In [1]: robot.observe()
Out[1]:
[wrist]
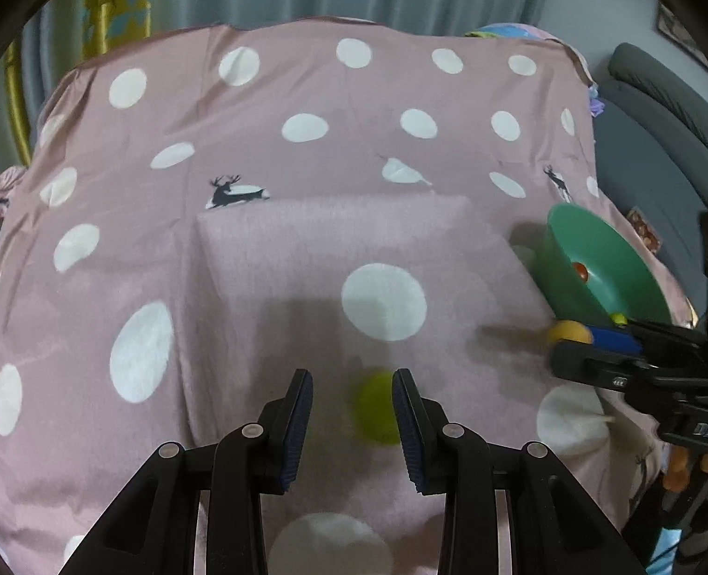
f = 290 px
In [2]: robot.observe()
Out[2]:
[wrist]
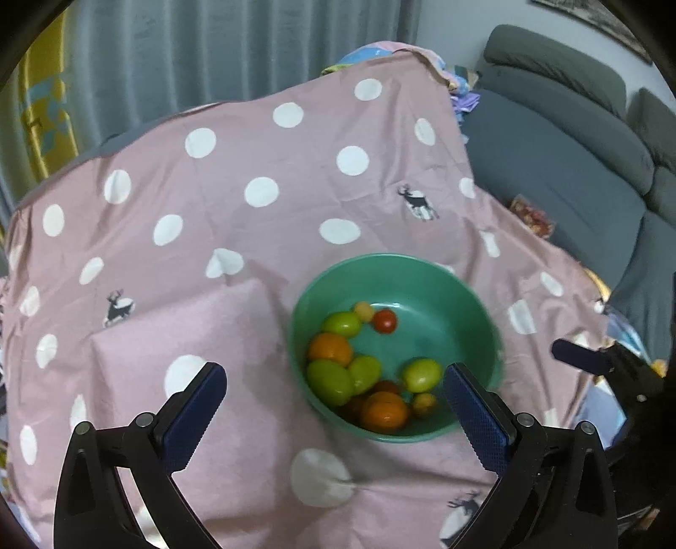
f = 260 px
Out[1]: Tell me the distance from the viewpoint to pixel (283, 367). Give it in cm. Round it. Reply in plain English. Around 18 centimetres.
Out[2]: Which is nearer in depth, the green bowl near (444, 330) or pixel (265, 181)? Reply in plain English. It looks like the green bowl near (444, 330) is nearer.
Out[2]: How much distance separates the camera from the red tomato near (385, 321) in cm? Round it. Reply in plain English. The red tomato near (385, 321) sits about 30 centimetres away.
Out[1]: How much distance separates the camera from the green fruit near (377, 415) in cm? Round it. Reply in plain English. Close to 16 centimetres.
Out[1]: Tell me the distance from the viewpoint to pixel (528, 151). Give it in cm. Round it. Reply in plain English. Approximately 46 centimetres.
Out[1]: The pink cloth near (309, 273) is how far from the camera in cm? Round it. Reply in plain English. Approximately 23 centimetres.
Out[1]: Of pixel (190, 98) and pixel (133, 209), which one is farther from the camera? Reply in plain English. Pixel (190, 98), it's more distant.
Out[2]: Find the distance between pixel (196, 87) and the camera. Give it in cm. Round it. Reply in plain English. The camera is 61 centimetres from pixel (196, 87).
